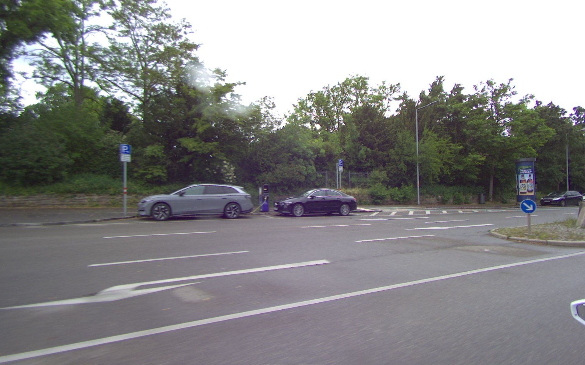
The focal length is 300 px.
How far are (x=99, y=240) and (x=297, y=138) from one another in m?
16.8

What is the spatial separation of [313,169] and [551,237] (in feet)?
63.0

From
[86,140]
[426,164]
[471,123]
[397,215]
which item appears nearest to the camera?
[397,215]

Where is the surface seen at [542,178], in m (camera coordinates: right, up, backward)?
(32.20, 0.80, -39.04)

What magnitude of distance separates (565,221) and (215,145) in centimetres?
1835

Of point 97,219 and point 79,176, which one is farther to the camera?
point 79,176

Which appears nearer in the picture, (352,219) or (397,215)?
(352,219)

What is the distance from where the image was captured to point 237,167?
2340 cm

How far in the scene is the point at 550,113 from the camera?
112 feet

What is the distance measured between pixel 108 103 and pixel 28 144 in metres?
10.3

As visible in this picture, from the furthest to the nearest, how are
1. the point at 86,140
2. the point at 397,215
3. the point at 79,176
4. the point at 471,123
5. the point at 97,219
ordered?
1. the point at 471,123
2. the point at 86,140
3. the point at 79,176
4. the point at 397,215
5. the point at 97,219

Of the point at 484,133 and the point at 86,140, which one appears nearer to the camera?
the point at 86,140

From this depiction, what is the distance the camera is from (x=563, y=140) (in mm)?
34775

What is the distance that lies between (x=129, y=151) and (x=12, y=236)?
21.3ft

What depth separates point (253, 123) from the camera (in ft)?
71.1

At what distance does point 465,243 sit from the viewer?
26.1ft

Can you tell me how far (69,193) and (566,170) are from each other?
1930 inches

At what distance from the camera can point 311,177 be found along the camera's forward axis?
955 inches

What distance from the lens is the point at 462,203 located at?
2523cm

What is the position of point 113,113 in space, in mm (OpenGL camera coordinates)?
(-14745, 5546, -24402)

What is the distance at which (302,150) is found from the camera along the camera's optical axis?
78.2 ft

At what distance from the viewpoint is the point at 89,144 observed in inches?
736

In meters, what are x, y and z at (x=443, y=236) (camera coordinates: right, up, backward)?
(4.39, -1.49, -8.89)
